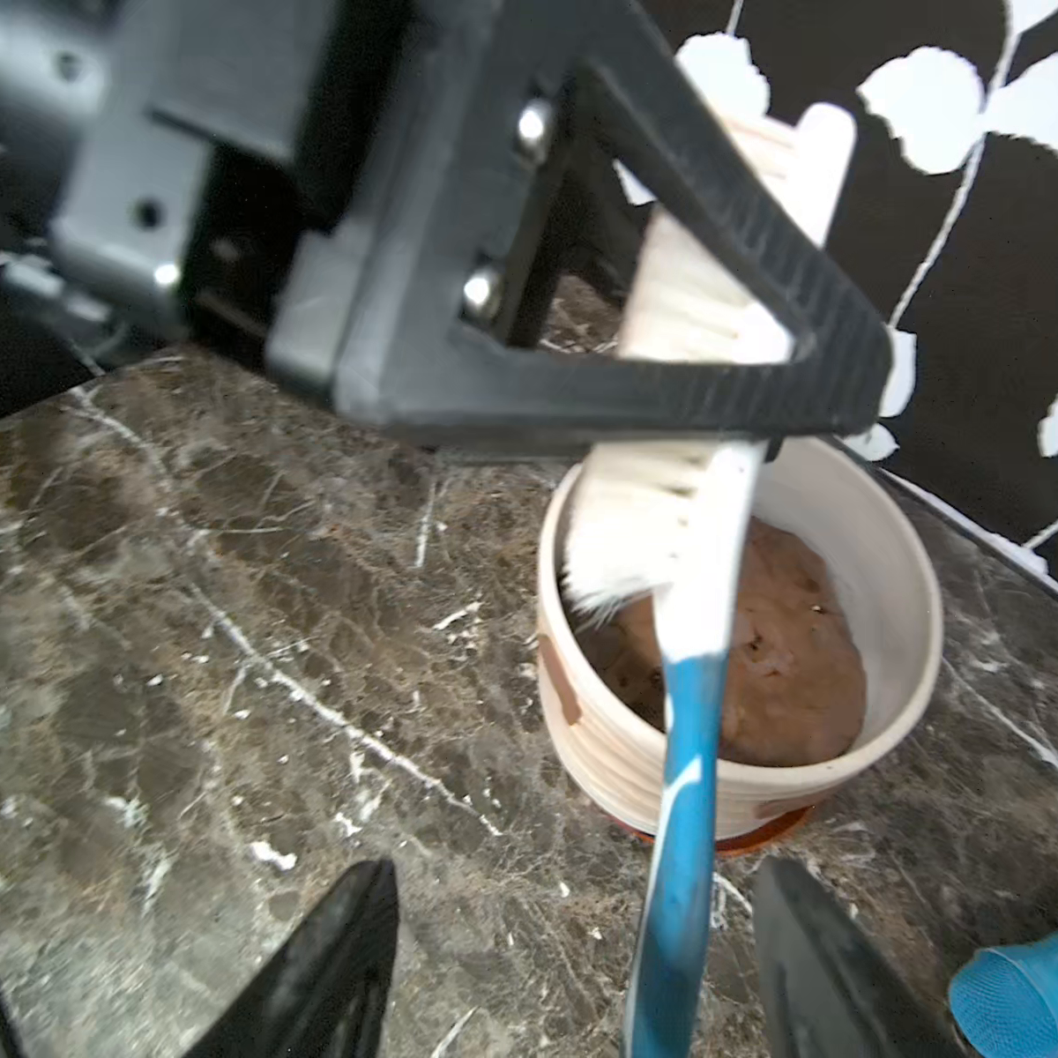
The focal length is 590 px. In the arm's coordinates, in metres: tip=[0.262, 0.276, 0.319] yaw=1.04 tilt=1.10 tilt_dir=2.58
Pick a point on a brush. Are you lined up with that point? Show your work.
Brush: at (687, 778)
Going straight down, the gripper lands at: (538, 980)
Offset right in the picture ≈ 0.020 m
Offset up in the picture ≈ 0.015 m
Picture right, in the arm's axes = (cos(yaw), sin(yaw)) = (cos(1.04), sin(1.04)) = (0.506, 0.862)
Picture up, in the arm's axes = (-sin(yaw), cos(yaw)) = (-0.862, 0.506)
Move = offset right * picture right + offset up * picture up = 0.020 * (0.506, 0.862) + 0.015 * (-0.862, 0.506) = (-0.003, 0.025) m
New position = tip + move = (0.262, 0.276) + (-0.003, 0.025) = (0.259, 0.301) m
Distance to move = sqrt((-0.003)^2 + 0.025^2) = 0.025 m
Lined up (within 0.02 m)? 0.025 >= 0.02, so no
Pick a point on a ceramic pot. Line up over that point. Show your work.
Ceramic pot: at (912, 587)
Going straight down, the gripper lands at: (538, 980)
Offset right in the picture ≈ 0.185 m
Offset up in the picture ≈ 0.154 m
Picture right, in the arm's axes = (cos(yaw), sin(yaw)) = (cos(1.04), sin(1.04)) = (0.506, 0.862)
Picture up, in the arm's axes = (-sin(yaw), cos(yaw)) = (-0.862, 0.506)
Move = offset right * picture right + offset up * picture up = 0.185 * (0.506, 0.862) + 0.154 * (-0.862, 0.506) = (-0.039, 0.237) m
New position = tip + move = (0.262, 0.276) + (-0.039, 0.237) = (0.223, 0.513) m
Distance to move = sqrt((-0.039)^2 + 0.237^2) = 0.240 m
Lined up before moving (within 0.02 m)? 0.240 >= 0.02, so no
